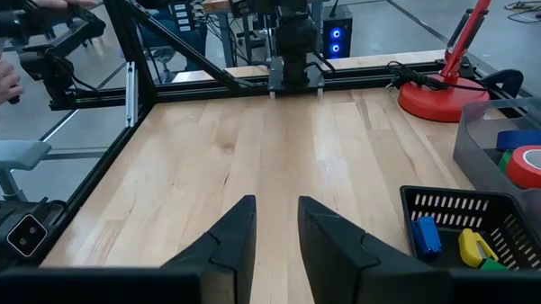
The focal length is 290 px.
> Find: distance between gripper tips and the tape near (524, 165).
The fingertips are 386 millimeters from the tape near (524, 165).
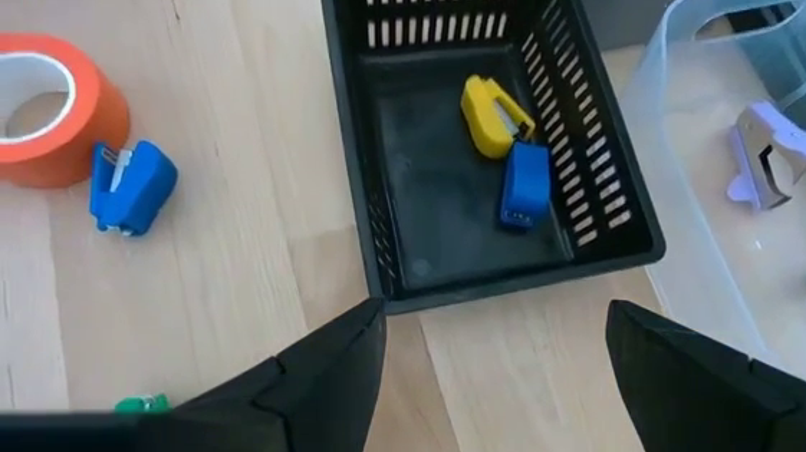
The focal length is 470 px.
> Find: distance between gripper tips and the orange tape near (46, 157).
The fingertips are 197 millimeters from the orange tape near (46, 157).
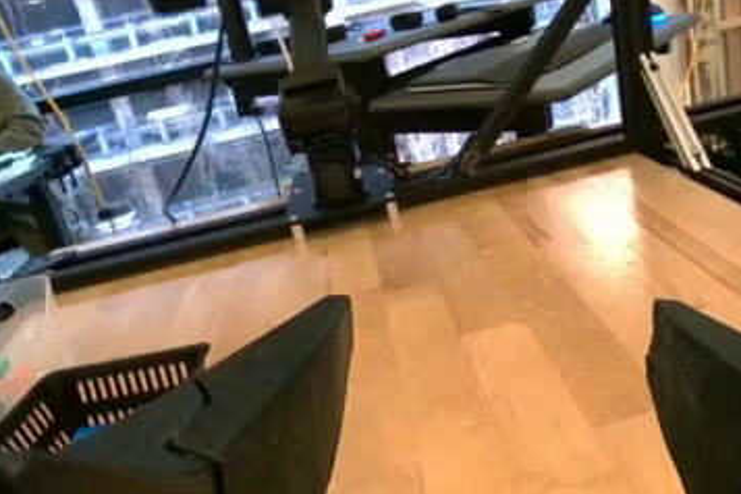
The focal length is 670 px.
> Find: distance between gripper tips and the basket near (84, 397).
The fingertips are 416 millimeters from the basket near (84, 397).
